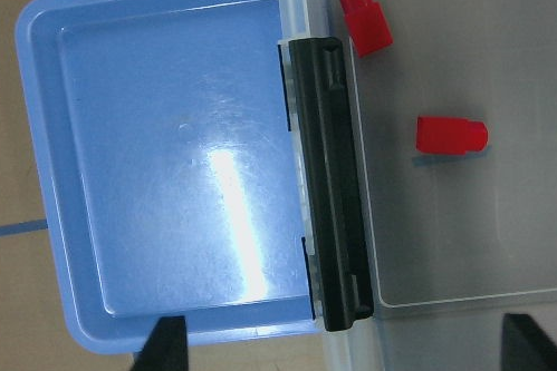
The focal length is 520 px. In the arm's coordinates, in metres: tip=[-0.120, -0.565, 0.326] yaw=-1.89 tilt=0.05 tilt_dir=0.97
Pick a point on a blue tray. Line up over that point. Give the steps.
Blue tray: pixel (152, 79)
Spot straight below the gripper: (340, 206)
Error right in the picture: about -0.174 m
Error up in the picture: about 0.080 m
Picture right, in the arm's axes = (cos(yaw), sin(yaw)) = (cos(-1.89), sin(-1.89)) = (-0.314, -0.949)
Picture up, in the arm's axes = (-sin(yaw), cos(yaw)) = (0.949, -0.314)
Move = error right * picture right + error up * picture up = -0.174 * (-0.314, -0.949) + 0.080 * (0.949, -0.314) = (0.131, 0.140) m
Goal = tip + move = (-0.120, -0.565) + (0.131, 0.140) = (0.011, -0.425) m
Length of the move = sqrt(0.131^2 + 0.140^2) = 0.192 m
Already lined up (within 0.02 m)? 0.192 >= 0.02, so no
